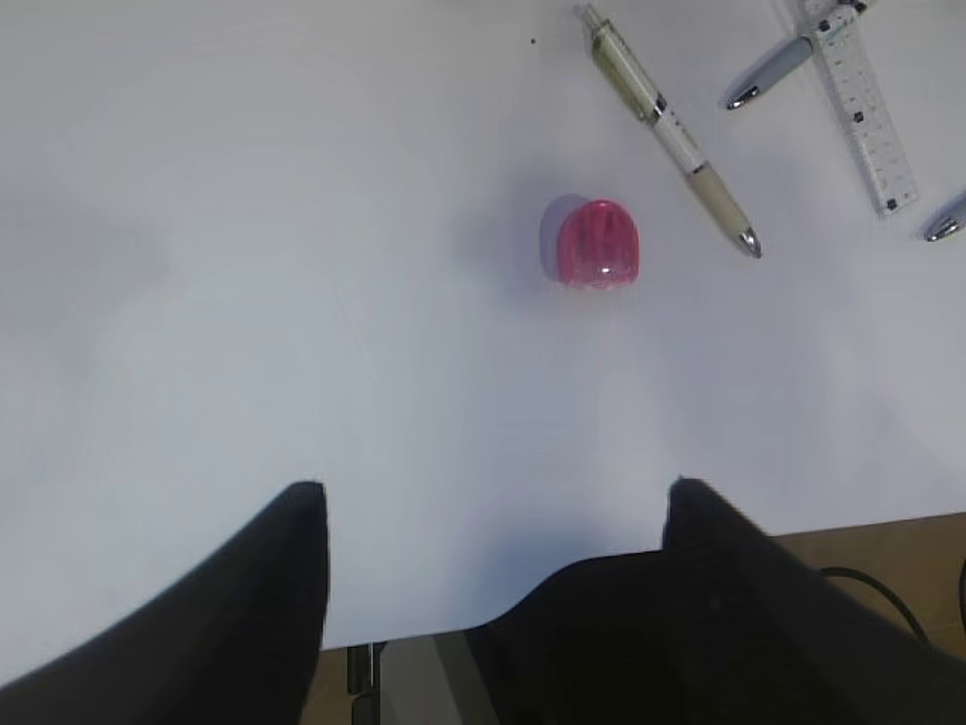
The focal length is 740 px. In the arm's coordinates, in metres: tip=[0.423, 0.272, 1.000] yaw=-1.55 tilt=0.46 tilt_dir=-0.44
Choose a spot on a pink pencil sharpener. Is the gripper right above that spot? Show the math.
Pink pencil sharpener: pixel (598, 248)
Where the gripper would land: (385, 426)
Offset right in the image ≈ 0.097 m
Offset up in the image ≈ 0.083 m
Image right, in the arm's axes = (cos(yaw), sin(yaw)) = (cos(-1.55), sin(-1.55)) = (0.021, -1.000)
Image up, in the arm's axes = (-sin(yaw), cos(yaw)) = (1.000, 0.021)
Move = offset right × image right + offset up × image up = 0.097 × (0.021, -1.000) + 0.083 × (1.000, 0.021) = (0.085, -0.095) m
Target = tip + move = (0.423, 0.272) + (0.085, -0.095) = (0.508, 0.177) m
Length of the move = √(0.085² + (-0.095)²) = 0.127 m
Lined up (within 0.02 m)? 0.127 ≥ 0.02, so no
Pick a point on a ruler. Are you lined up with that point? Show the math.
Ruler: pixel (864, 136)
Where the gripper would land: (385, 426)
Offset right in the image ≈ 0.248 m
Offset up in the image ≈ 0.150 m
Image right, in the arm's axes = (cos(yaw), sin(yaw)) = (cos(-1.55), sin(-1.55)) = (0.021, -1.000)
Image up, in the arm's axes = (-sin(yaw), cos(yaw)) = (1.000, 0.021)
Move = offset right × image right + offset up × image up = 0.248 × (0.021, -1.000) + 0.150 × (1.000, 0.021) = (0.155, -0.245) m
Target = tip + move = (0.423, 0.272) + (0.155, -0.245) = (0.578, 0.027) m
Length of the move = √(0.155² + (-0.245)²) = 0.290 m
Lined up (within 0.02 m)? 0.290 ≥ 0.02, so no
